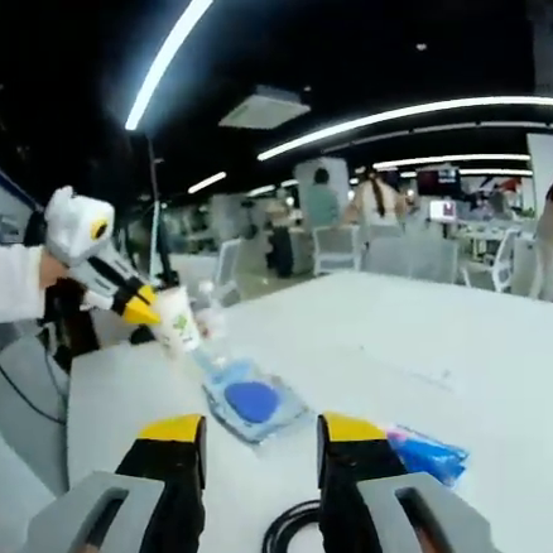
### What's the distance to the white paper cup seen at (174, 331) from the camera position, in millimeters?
339 mm

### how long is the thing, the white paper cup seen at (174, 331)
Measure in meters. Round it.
0.09 m

